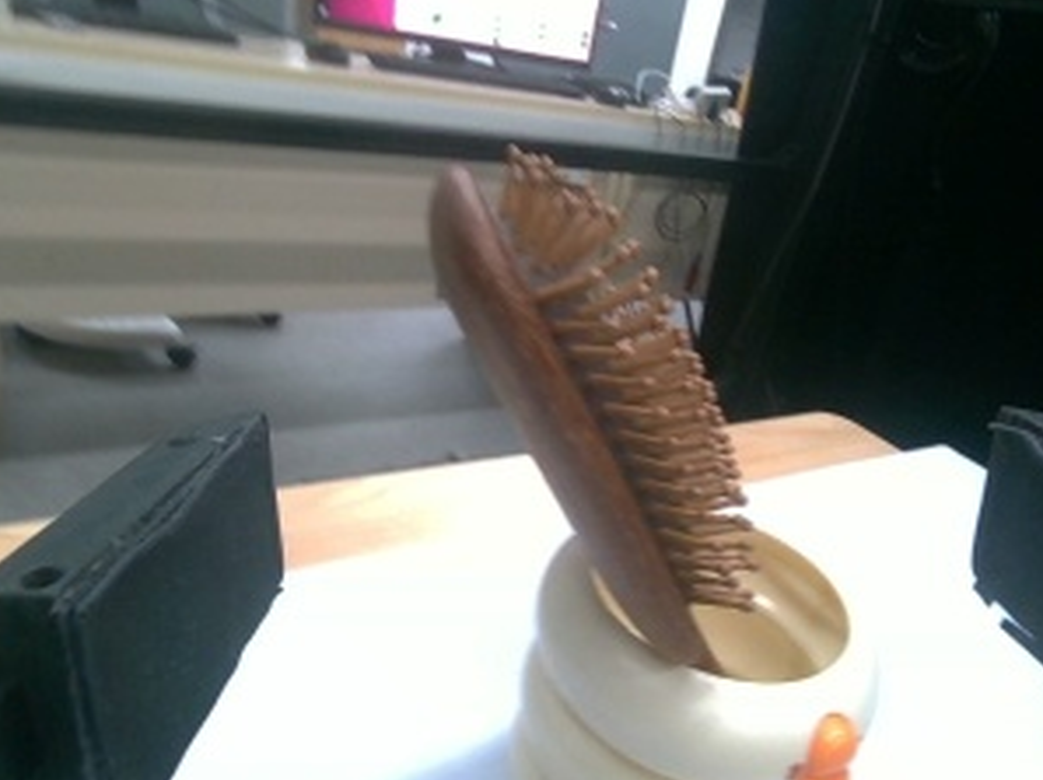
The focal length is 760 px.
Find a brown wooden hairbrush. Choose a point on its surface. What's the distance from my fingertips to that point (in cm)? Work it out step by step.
Where the fingertips would meet: at (608, 445), depth ≈ 11.4 cm
Brown wooden hairbrush: at (561, 306), depth ≈ 13.7 cm
Forward = object depth − fingertip depth = 13.7 − 11.4 = 2.3 cm
Right of the fingertips ≈ -0.6 cm
Down from the fingertips ≈ -2.4 cm
Total distance = √(forward² + right² + down²) = √(2.3² + (-0.6)² + (-2.4)²) = 3.4 cm
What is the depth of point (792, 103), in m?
1.305
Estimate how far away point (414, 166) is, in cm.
135.8
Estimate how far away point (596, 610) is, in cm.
20.9
